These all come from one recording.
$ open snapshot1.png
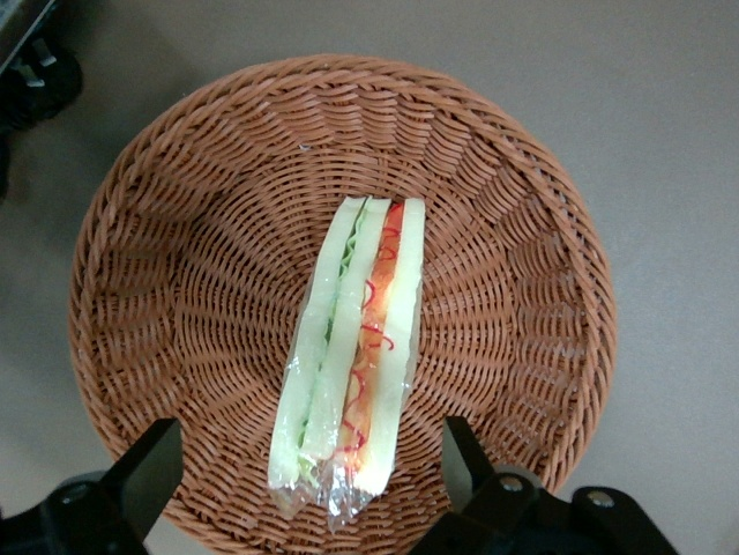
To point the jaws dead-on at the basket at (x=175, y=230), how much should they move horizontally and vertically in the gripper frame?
10.5 cm left, 6.6 cm up.
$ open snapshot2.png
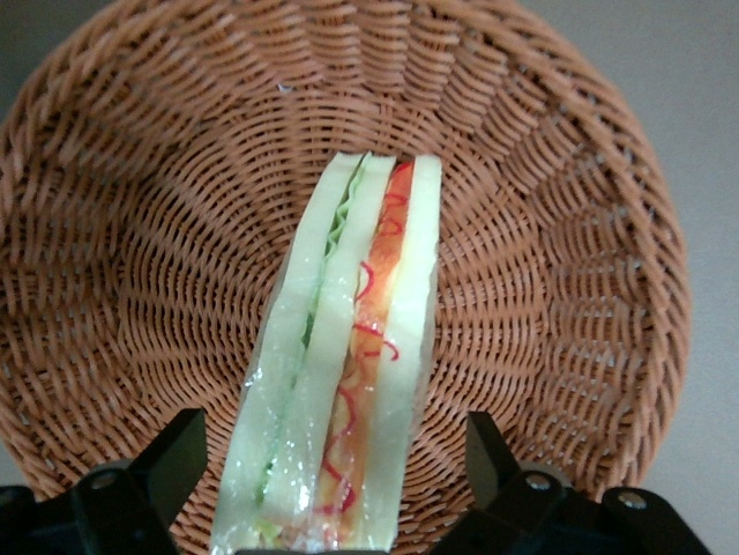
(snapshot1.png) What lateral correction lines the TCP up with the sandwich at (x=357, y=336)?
0.6 cm right.
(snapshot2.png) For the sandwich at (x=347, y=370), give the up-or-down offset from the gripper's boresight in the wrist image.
3.2 cm up.
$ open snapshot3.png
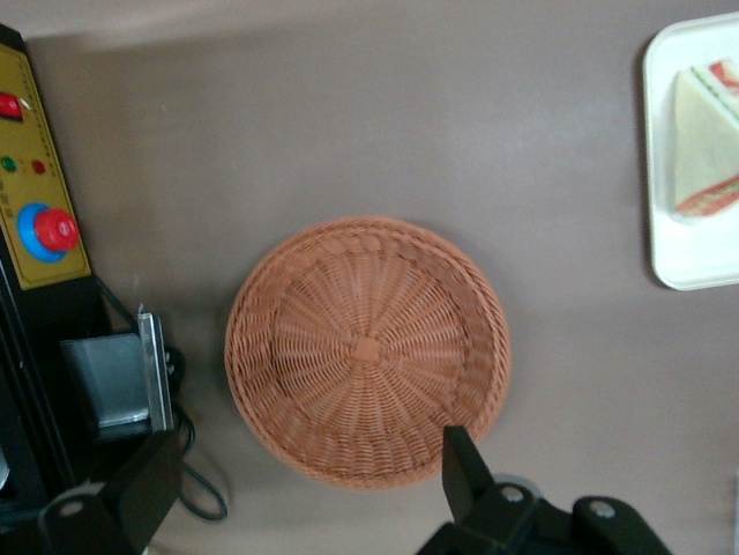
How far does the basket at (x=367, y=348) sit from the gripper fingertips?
Approximately 34.1 cm.
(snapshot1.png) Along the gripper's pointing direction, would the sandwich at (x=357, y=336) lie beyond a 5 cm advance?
No.
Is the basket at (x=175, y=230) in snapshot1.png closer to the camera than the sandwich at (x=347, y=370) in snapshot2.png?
No.
